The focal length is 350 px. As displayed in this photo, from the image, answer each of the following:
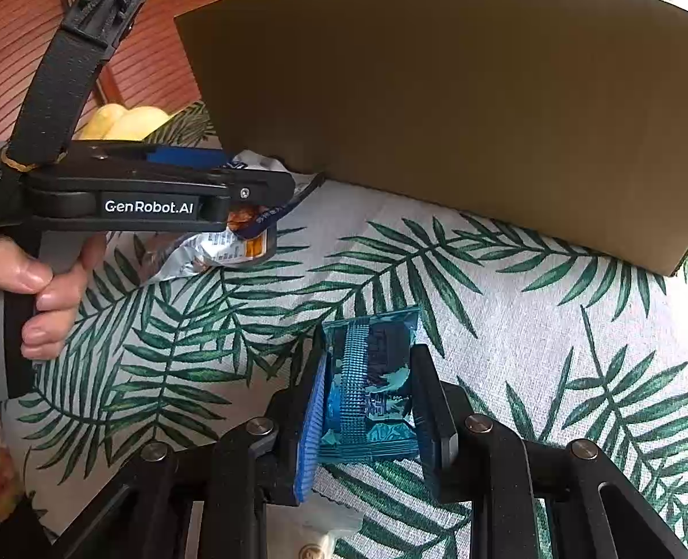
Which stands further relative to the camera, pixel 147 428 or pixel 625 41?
pixel 147 428

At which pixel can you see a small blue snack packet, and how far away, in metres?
[370, 382], 0.106 metres

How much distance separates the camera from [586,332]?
117 millimetres

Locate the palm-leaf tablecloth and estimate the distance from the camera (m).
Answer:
(549,319), 0.125 m

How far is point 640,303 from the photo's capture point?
0.385ft

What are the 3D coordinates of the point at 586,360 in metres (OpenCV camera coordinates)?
(0.092, 0.032, 0.110)

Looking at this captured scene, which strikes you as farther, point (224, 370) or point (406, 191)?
point (406, 191)

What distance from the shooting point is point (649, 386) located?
0.311 ft

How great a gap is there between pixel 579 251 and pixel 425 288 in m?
0.080

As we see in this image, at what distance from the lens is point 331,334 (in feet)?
0.410

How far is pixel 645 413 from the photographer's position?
8.9 cm

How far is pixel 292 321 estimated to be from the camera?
0.149 m

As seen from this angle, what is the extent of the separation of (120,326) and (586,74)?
0.240 meters

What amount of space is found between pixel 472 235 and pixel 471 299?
3.8 cm

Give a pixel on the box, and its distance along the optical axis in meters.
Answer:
(463, 107), 0.125 meters

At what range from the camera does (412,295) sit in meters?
0.146

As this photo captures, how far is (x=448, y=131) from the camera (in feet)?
0.456

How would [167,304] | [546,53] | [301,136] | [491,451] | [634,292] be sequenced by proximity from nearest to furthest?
1. [491,451]
2. [546,53]
3. [634,292]
4. [167,304]
5. [301,136]

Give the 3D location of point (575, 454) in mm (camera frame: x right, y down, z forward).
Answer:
(50, 40, 59)

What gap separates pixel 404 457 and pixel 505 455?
4.1 centimetres
